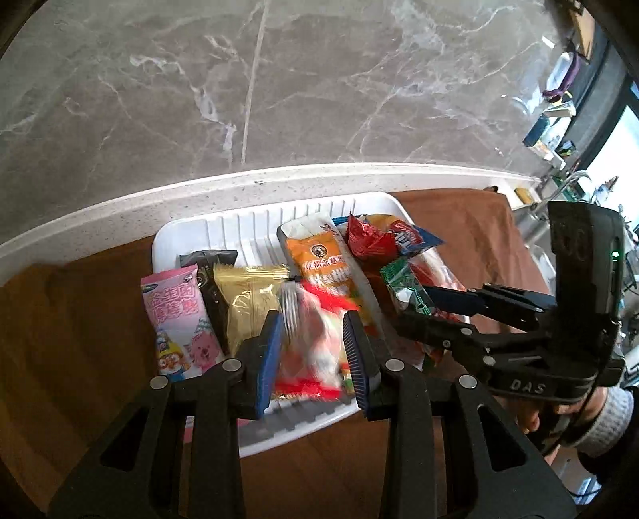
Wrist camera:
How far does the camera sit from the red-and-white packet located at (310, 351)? It's 5.0 in away.
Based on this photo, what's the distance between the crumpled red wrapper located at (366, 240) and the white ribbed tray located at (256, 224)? 4.5 in
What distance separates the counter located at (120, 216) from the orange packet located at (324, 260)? That's roughly 7.8 in.
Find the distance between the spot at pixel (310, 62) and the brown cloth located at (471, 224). Best guess: 16.0 in.
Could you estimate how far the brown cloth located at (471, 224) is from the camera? 15.7 in.
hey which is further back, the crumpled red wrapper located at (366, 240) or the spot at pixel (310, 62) The crumpled red wrapper located at (366, 240), I'd say.
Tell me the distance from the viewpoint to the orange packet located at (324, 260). Looks like 8.5 in.
